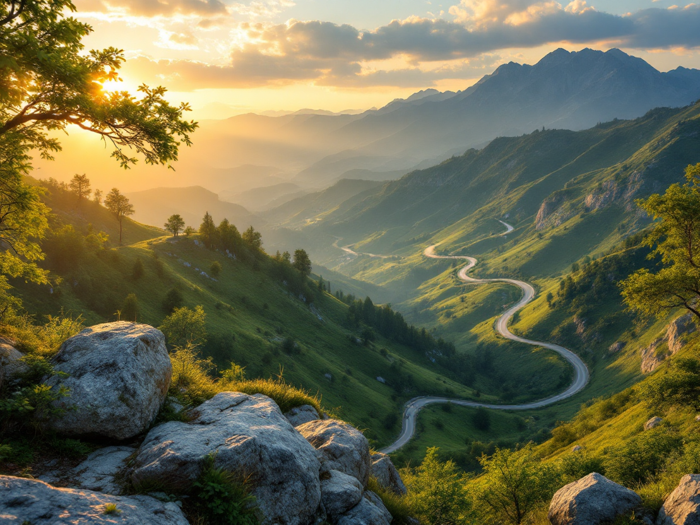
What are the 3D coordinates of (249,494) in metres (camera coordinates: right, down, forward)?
(-3.38, 7.81, 12.28)

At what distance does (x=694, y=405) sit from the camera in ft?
94.7

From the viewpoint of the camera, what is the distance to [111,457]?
1295 cm

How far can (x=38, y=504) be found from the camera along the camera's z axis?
346 inches

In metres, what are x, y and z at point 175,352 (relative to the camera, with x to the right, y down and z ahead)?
(-11.36, 5.84, 23.71)

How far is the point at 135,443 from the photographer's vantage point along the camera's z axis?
14.2m

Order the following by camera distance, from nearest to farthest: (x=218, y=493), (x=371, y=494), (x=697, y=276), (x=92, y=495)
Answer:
1. (x=92, y=495)
2. (x=218, y=493)
3. (x=371, y=494)
4. (x=697, y=276)

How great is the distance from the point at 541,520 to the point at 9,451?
25.5 meters

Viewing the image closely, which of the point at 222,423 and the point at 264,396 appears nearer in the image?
the point at 222,423

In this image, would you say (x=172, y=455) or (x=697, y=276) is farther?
(x=697, y=276)

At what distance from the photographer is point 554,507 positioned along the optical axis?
20.2m

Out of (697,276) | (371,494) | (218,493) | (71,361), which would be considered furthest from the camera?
(697,276)

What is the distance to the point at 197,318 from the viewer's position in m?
71.5

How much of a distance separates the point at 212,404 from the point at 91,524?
8.20 m

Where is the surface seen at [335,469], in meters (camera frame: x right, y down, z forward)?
(-0.71, 9.99, 17.60)

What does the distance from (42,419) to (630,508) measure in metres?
26.6

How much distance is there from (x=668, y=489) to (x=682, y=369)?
14249 millimetres

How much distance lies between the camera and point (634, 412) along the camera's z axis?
7164 cm

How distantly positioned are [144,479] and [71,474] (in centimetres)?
254

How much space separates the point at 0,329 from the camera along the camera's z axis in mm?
16682

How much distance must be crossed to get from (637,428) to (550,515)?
181 feet

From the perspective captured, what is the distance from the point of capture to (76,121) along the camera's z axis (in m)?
14.0
